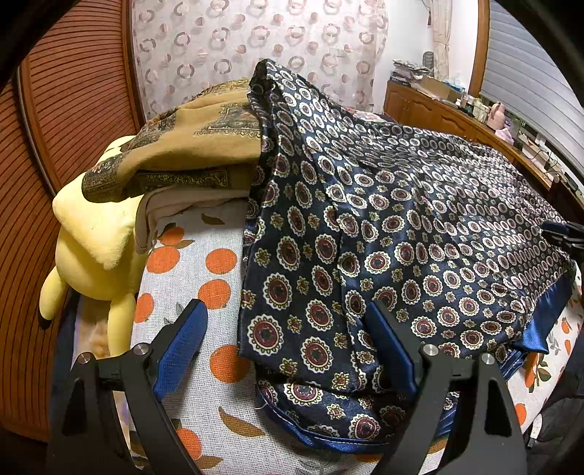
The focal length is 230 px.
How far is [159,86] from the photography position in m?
1.361

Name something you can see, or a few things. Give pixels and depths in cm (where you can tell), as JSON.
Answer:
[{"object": "wooden wardrobe", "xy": [73, 110]}, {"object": "navy satin garment", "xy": [383, 234], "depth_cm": 12.7}, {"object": "yellow plush toy", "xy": [91, 241], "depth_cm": 23.3}]

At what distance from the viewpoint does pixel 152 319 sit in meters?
0.108

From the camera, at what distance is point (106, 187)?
0.128m

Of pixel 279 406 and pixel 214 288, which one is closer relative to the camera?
pixel 279 406

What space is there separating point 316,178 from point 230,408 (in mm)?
132

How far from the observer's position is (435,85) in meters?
1.136

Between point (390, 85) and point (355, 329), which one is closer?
point (355, 329)

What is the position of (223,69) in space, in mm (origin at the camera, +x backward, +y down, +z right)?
(-1390, -1441, -513)

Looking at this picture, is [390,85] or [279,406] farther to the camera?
[390,85]

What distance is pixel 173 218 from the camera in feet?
0.528

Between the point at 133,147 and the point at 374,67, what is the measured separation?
2.194m

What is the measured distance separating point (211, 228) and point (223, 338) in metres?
0.080

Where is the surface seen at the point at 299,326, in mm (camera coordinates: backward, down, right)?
(-88, 33, 5)

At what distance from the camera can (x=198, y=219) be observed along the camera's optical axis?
160 millimetres

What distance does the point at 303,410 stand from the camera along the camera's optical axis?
2.65 inches

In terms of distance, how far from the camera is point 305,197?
11.8cm

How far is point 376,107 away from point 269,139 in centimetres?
229.1
